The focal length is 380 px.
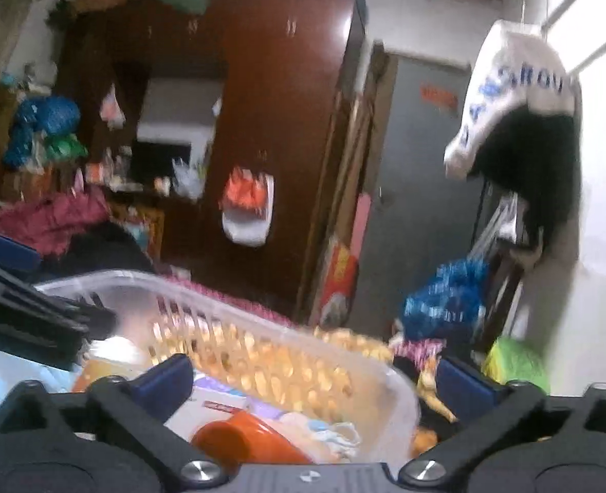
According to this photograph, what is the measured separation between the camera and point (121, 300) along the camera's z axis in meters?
0.32

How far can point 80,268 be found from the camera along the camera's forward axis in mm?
1100

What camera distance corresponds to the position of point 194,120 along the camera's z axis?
9.814ft

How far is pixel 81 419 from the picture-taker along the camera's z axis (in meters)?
0.07

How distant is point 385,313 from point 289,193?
3.518ft

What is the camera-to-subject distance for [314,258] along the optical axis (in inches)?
100.90

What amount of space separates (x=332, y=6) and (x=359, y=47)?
1.498ft

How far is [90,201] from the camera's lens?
1.32 m

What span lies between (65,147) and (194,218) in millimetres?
1259

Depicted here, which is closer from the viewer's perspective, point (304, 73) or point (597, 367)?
point (597, 367)

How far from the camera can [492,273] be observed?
1.56 meters

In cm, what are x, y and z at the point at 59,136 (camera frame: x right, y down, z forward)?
(-193.3, -89.4, 251.3)

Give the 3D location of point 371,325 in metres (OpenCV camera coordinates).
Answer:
(0.486, 0.560, 2.664)

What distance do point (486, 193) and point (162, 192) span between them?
7.576 feet

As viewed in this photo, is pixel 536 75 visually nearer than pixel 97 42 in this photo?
Yes

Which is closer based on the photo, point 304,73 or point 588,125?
point 588,125

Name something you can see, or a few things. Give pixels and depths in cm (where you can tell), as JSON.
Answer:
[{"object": "orange bottle", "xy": [243, 438]}, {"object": "basket", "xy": [269, 361]}, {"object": "brown wardrobe", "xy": [279, 129], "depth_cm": 238.5}]

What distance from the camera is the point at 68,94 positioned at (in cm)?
275.6
